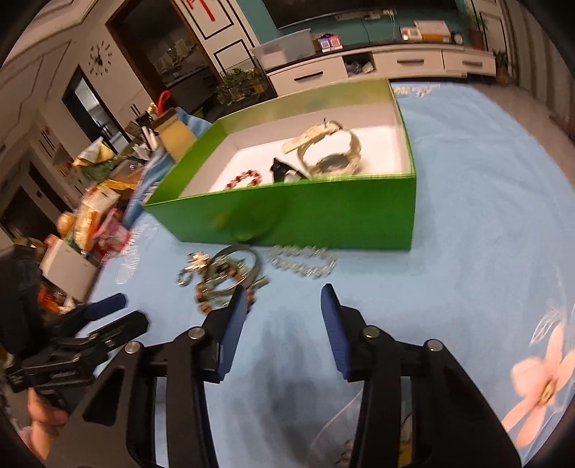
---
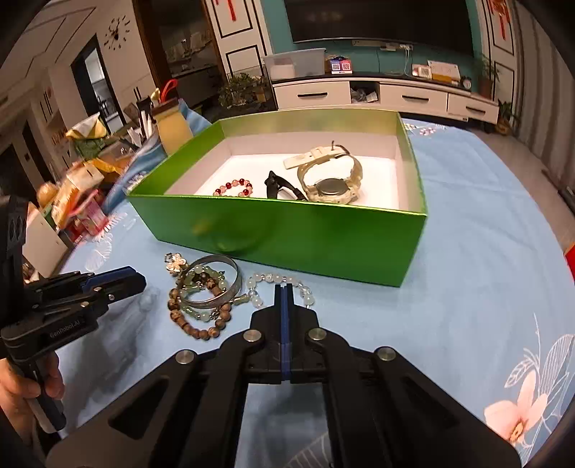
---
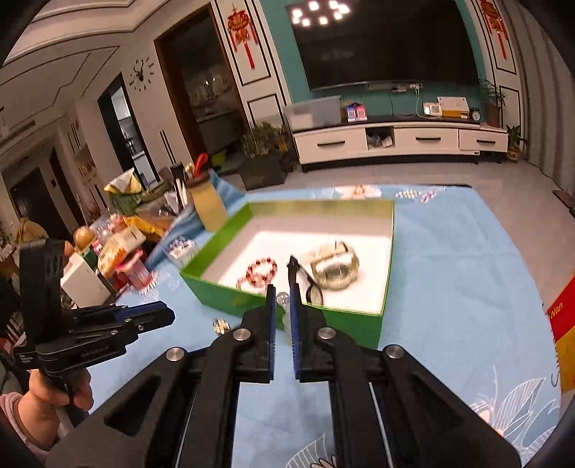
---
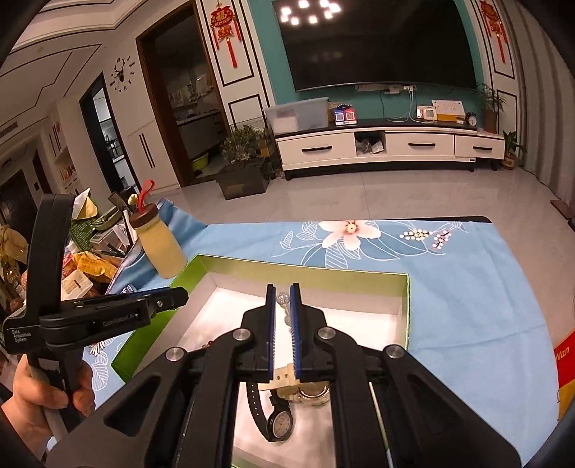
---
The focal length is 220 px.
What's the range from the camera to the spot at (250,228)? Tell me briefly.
Somewhere near 18.1 inches.
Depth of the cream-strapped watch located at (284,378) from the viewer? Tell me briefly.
Its depth is about 6.1 inches.
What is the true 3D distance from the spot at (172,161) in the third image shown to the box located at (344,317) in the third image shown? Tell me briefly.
About 122.4 inches apart.
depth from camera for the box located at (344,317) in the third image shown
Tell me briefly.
7.4 inches, roughly.
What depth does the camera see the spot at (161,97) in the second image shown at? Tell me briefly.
About 13.2 inches.
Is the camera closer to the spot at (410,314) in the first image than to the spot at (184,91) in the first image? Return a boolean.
true
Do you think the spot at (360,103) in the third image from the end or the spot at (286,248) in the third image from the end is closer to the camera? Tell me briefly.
The spot at (286,248) in the third image from the end, it seems.
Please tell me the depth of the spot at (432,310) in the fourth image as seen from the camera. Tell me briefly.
About 8.6 inches from the camera.
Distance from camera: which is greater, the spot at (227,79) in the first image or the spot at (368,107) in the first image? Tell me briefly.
The spot at (227,79) in the first image is deeper.
